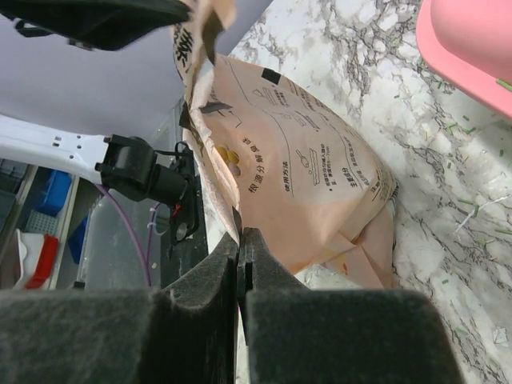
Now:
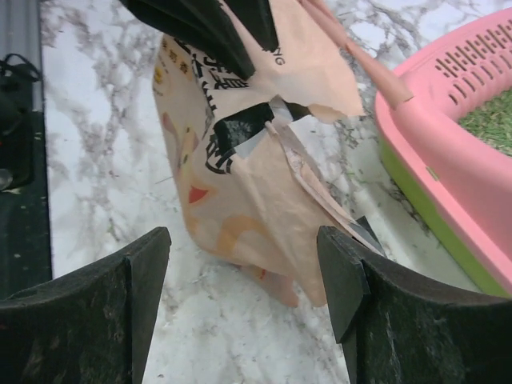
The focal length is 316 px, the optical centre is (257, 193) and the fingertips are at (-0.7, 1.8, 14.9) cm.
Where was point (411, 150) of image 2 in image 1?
[473, 69]
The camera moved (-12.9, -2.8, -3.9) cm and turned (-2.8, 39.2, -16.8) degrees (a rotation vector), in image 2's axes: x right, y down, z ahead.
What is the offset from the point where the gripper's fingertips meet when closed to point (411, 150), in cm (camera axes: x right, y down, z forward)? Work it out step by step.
Match in image 1: (473, 69)
Lens distortion: small
Corrected for the turn = (473, 69) rotated by (2.8, -39.2, 16.8) degrees = (257, 104)
Disparity in x = 257 - 411 = -154 px
Pixels from centre = 257 - 257 = 0 px
Depth = (focal length · move right - pixels from centre · move ahead) / disparity = (316 · (-12.9) - 0 · (-3.9)) / (-154) = (-4076.4 - 0) / (-154) = -4076.4 / (-154) = 26.5 cm
Right of the camera = (x - centre x) · depth / focal length = (411 - 257) · 26.5 / 316 = 12.9 cm
Down from the camera = (y - centre y) · depth / focal length = (150 - 193) · 26.5 / 316 = -3.6 cm
Offset = (right, down, depth) - fingertips = (12.9, -3.6, 26.5) - (-0.7, 1.8, 14.9) = (13.6, -5.4, 11.6) cm
Between the fingers? no
